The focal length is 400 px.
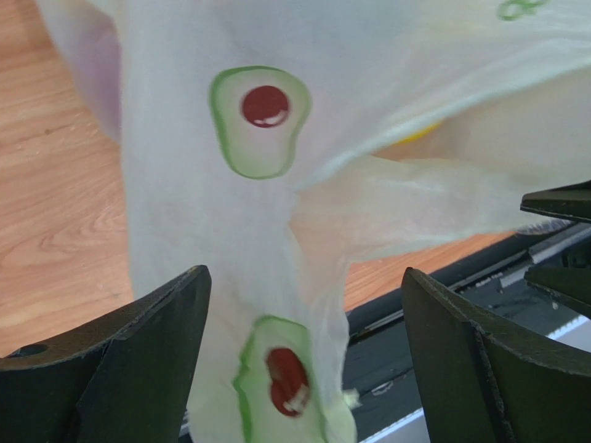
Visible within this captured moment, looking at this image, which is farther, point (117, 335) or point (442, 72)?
point (442, 72)

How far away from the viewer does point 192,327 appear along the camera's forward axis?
0.13 m

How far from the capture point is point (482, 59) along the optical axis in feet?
0.59

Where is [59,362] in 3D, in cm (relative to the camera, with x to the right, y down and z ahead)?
(-3.6, 2.1, 6.1)

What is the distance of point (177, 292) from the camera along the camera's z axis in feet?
0.38

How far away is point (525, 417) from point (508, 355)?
0.56 inches

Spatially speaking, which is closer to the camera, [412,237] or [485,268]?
[412,237]

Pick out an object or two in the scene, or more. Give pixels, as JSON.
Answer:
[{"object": "bag", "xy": [185, 157]}]

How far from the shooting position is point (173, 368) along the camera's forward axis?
0.11 m

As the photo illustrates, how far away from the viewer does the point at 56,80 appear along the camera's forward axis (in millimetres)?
311

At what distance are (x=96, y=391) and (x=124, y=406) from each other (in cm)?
1.4

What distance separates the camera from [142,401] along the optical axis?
0.09 m

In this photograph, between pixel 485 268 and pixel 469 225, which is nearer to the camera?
pixel 469 225

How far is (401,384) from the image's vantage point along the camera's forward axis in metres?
0.45

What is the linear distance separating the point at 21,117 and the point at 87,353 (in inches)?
12.27

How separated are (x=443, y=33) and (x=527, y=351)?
0.521ft

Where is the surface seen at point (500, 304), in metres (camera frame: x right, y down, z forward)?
(0.253, 0.103, 0.482)

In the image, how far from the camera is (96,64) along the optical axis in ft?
1.00
